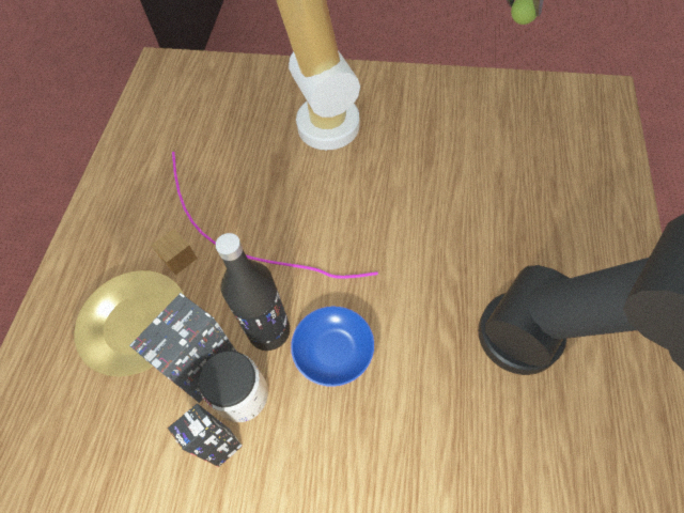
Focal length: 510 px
measured depth of the box at 182,343: 71 centimeters.
measured depth of the block at 174,251: 93 centimeters.
measured depth of pixel 142,307: 93 centimeters.
measured depth of the ball at 523,12: 107 centimeters.
measured depth of the bottle at 252,296: 71 centimeters.
measured depth of pixel 285,360: 87 centimeters.
pixel 95,186 depth from viewpoint: 107 centimeters.
